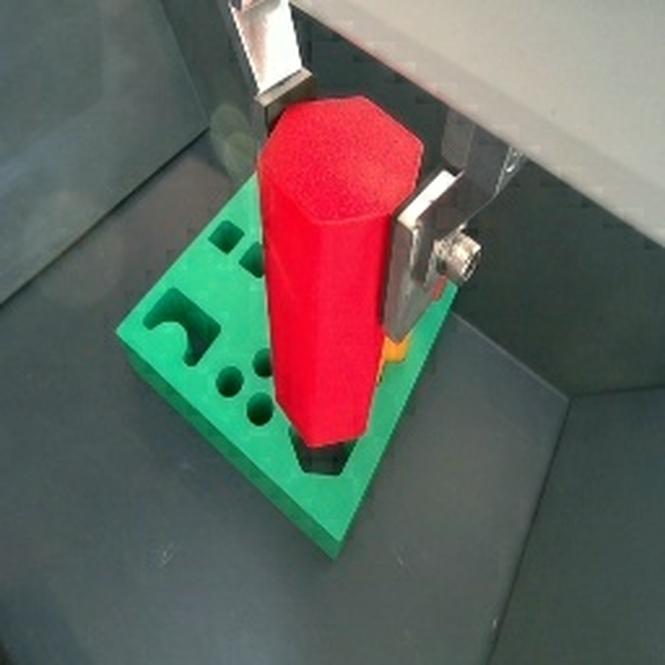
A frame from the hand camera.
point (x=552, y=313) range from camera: 37.0 centimetres
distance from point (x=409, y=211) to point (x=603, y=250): 29.2 centimetres
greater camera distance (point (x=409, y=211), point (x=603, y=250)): point (x=603, y=250)
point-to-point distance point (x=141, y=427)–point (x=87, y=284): 14.6 centimetres
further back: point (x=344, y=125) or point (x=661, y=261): point (x=661, y=261)
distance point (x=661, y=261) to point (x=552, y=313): 8.6 centimetres
